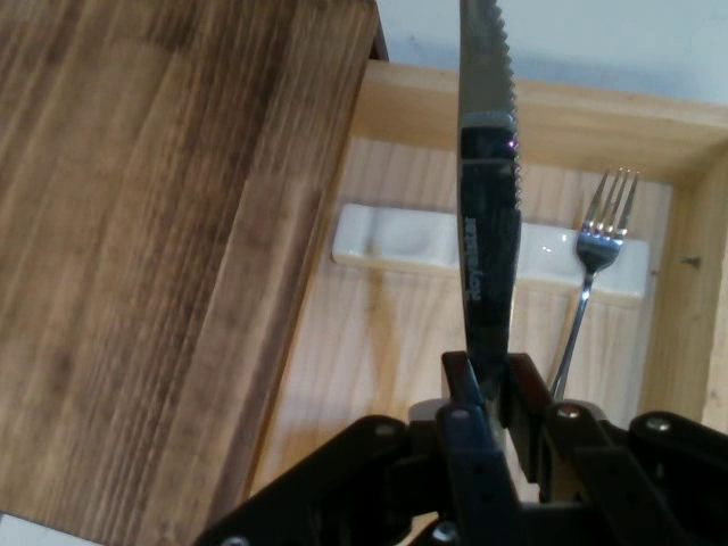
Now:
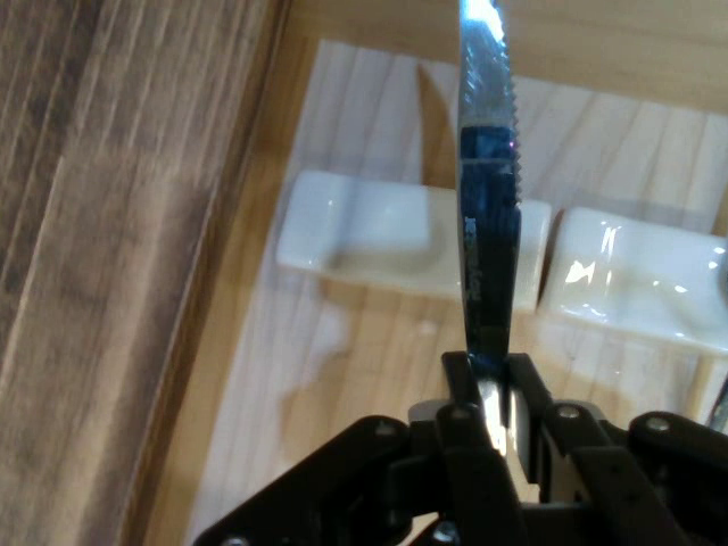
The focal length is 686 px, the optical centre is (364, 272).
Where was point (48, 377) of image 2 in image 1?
[242, 281]
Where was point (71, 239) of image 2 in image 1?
[252, 217]
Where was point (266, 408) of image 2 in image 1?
[324, 343]
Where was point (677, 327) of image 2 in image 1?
[552, 275]
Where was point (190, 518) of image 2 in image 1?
[279, 411]
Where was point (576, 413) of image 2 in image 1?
on the gripper
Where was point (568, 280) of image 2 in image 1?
hidden
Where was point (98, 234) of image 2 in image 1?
[266, 214]
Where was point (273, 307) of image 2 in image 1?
[327, 285]
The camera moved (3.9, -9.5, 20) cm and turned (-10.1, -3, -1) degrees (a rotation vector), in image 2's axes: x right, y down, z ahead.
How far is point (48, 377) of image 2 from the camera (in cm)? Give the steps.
Match in image 1: (242, 281)
Lens distortion: small
Corrected for the turn = (242, 281) rotated by (10.1, 3, 1) degrees = (278, 158)
Shift in x = 278 − 48 = 230 px
Pixels from centre = 278 − 364 = -86 px
Depth = (focal length × move right − pixels from centre × move ahead) / shift = (686 × 3.9 − (-86) × 20) / 230 = (2675.4 − (-1720)) / 230 = 4395.4 / 230 = 19.1 cm
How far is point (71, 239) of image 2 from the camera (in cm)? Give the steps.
Match in image 1: (252, 217)
Lens distortion: small
Corrected for the turn = (252, 217) rotated by (10.1, 3, 1) degrees = (288, 91)
Shift in x = 288 − 71 = 217 px
Pixels from centre = 288 − 364 = -76 px
Depth = (focal length × move right − pixels from centre × move ahead) / shift = (686 × 3.9 − (-76) × 20) / 217 = (2675.4 − (-1520)) / 217 = 4195.4 / 217 = 19.3 cm
